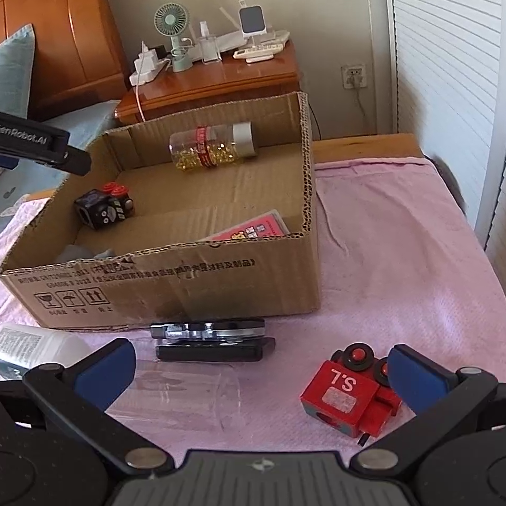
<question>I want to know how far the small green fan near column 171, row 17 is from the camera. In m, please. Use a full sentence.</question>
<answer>The distance between the lens and the small green fan near column 171, row 17 is 0.960 m.</answer>
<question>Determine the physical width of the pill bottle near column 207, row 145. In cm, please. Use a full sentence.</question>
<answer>The width of the pill bottle near column 207, row 145 is 4.7 cm.</answer>
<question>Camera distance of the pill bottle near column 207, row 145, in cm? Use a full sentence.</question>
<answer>In this image, the depth of the pill bottle near column 207, row 145 is roughly 41.3 cm.</answer>
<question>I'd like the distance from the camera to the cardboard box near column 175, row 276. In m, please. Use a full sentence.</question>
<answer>The camera is separated from the cardboard box near column 175, row 276 by 0.258 m.</answer>
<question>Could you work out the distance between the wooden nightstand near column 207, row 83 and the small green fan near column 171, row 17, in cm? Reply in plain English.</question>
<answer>Straight-line distance, the wooden nightstand near column 207, row 83 to the small green fan near column 171, row 17: 28.9 cm.</answer>
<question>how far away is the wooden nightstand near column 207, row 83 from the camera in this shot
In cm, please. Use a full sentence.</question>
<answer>The wooden nightstand near column 207, row 83 has a depth from the camera of 91.0 cm.</answer>
